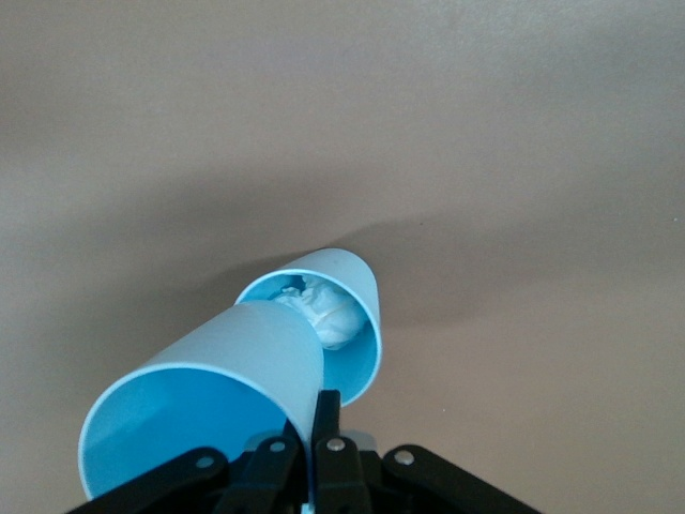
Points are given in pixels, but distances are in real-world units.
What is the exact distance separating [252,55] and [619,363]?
0.31 m

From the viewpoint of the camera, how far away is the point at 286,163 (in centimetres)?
25.0

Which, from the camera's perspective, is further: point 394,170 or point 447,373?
point 447,373

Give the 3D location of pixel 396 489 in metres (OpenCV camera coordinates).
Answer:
(0.013, 0.059, 0.104)

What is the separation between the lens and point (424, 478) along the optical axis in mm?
100

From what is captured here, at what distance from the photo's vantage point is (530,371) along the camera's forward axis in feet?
0.96

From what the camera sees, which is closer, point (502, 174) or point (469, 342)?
point (502, 174)

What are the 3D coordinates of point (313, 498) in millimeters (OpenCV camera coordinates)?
(-10, 75, 128)

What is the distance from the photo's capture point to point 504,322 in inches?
11.02

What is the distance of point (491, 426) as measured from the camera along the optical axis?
0.31 m

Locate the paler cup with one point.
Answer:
(358, 311)

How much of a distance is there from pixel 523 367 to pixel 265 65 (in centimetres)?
25.9

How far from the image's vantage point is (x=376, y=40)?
0.732 ft

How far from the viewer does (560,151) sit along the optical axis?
238 millimetres

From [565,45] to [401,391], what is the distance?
0.789ft

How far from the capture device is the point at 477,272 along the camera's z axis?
26.8 centimetres

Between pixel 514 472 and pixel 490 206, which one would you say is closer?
pixel 490 206

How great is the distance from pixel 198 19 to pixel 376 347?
206 millimetres

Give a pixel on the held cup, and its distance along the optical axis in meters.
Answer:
(214, 391), 0.197 meters
